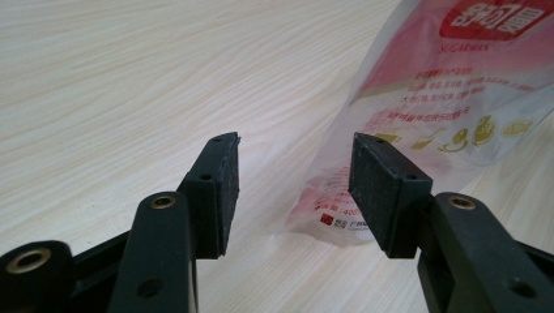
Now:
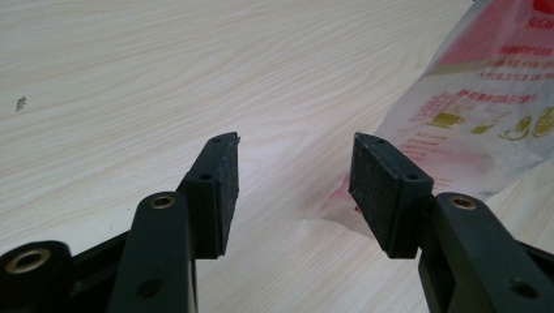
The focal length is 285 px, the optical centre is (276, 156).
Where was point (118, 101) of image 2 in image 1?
[75, 127]
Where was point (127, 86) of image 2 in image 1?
[84, 111]
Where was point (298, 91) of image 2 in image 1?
[263, 102]
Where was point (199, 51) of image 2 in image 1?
[159, 67]
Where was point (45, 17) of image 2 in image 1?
out of view
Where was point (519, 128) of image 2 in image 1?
[456, 140]
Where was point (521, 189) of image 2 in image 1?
[486, 182]
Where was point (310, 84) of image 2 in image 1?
[275, 92]
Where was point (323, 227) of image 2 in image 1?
[292, 240]
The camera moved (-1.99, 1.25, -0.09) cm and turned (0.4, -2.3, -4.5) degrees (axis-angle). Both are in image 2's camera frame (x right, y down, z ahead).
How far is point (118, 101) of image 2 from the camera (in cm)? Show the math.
In image 1: (75, 127)
Lens distortion: small
Corrected for the turn = (75, 127) rotated by (-0.4, 2.3, 4.5) degrees = (95, 115)
Disparity in x = 95 - 118 = -23 px
Pixels from centre = 95 - 276 = -181 px
Depth = (focal length * move right - pixels from centre * move ahead) / disparity = (285 * (-1.99) - (-181) * (-0.09)) / (-23) = (-567.15 - 16.29) / (-23) = -583.44 / (-23) = 25.4 cm
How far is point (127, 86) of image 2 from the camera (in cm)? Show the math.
In image 1: (84, 111)
Lens distortion: small
Corrected for the turn = (84, 111) rotated by (-0.4, 2.3, 4.5) degrees = (104, 100)
Disparity in x = 104 - 127 = -23 px
Pixels from centre = 104 - 276 = -172 px
Depth = (focal length * move right - pixels from centre * move ahead) / disparity = (285 * (-1.99) - (-172) * (-0.09)) / (-23) = (-567.15 - 15.48) / (-23) = -582.63 / (-23) = 25.3 cm
